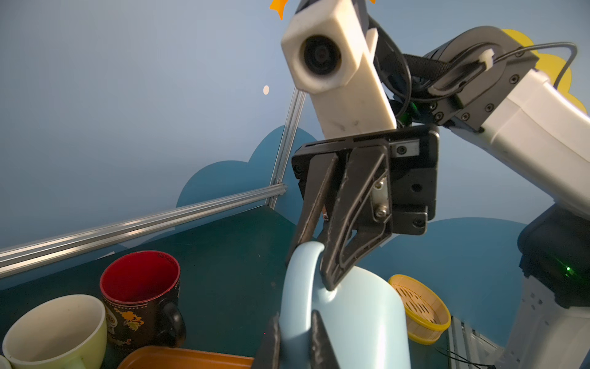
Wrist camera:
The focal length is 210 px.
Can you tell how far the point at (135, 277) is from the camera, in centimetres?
Roughly 35.8 centimetres.
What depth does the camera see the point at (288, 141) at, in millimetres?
Roughly 800 millimetres.
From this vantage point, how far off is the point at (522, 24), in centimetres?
Roughly 46.9 centimetres.
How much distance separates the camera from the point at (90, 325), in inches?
Roughly 11.0 inches.
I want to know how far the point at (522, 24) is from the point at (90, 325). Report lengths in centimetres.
Roughly 97.5 centimetres.
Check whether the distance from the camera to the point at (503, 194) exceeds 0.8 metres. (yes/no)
No.
